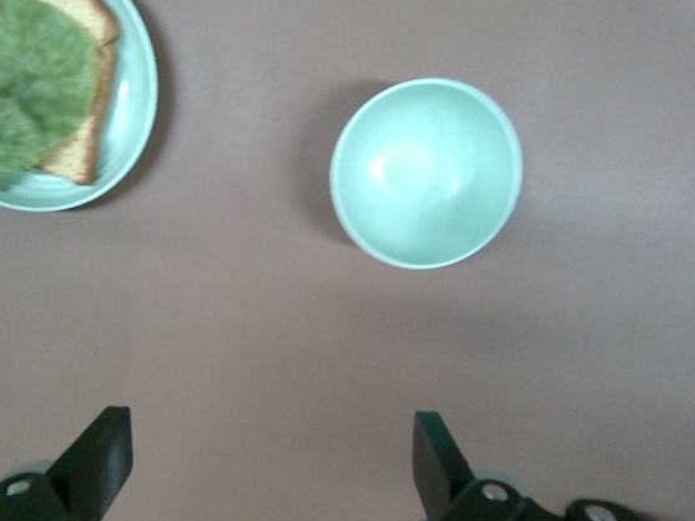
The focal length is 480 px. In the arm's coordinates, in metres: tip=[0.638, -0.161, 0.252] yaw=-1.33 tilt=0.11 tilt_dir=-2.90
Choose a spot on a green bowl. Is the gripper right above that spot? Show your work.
Green bowl: pixel (427, 168)
Spot straight below the gripper: (291, 269)
Gap right in the image ≈ 0.112 m
Gap up in the image ≈ 0.084 m
Image right, in the arm's axes = (cos(yaw), sin(yaw)) = (cos(-1.33), sin(-1.33)) = (0.238, -0.971)
Image up, in the arm's axes = (-sin(yaw), cos(yaw)) = (0.971, 0.238)
Move = gap right × image right + gap up × image up = 0.112 × (0.238, -0.971) + 0.084 × (0.971, 0.238) = (0.108, -0.089) m
Target = tip + move = (0.638, -0.161) + (0.108, -0.089) = (0.746, -0.250) m
Distance to move = √(0.108² + (-0.089)²) = 0.140 m
Lined up (within 0.02 m)? 0.140 ≥ 0.02, so no
